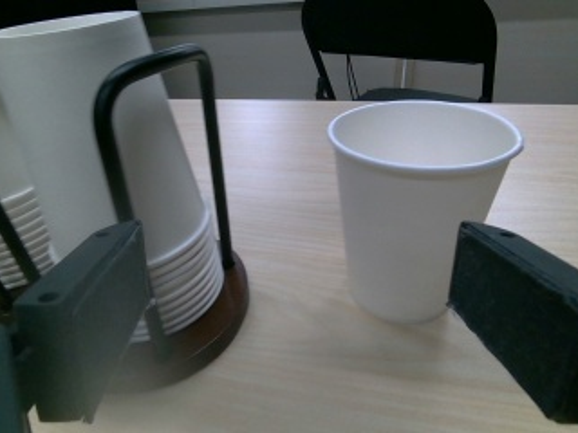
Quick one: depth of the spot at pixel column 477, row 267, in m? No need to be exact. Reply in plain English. Looking through the camera, the spot at pixel column 477, row 267 is about 0.09 metres away.
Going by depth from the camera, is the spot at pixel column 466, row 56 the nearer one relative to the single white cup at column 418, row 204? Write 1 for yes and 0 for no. 0
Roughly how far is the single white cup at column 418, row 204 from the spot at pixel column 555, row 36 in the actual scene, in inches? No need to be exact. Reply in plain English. Between the single white cup at column 418, row 204 and the spot at pixel column 555, row 36, the distance is 58 inches.
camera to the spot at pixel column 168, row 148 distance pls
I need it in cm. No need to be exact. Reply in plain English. From where the picture was taken, the spot at pixel column 168, row 148 is about 15 centimetres away.
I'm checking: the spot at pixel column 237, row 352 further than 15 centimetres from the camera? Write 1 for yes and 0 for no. 1
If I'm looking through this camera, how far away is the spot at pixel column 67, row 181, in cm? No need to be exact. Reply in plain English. The spot at pixel column 67, row 181 appears at a camera distance of 14 centimetres.
